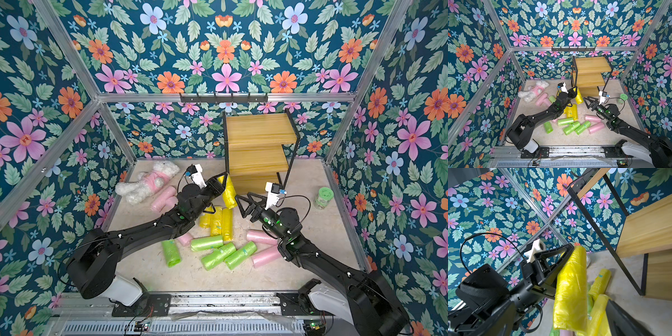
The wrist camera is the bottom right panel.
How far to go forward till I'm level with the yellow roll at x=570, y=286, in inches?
1.3
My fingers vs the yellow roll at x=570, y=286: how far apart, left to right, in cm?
right by 1.6
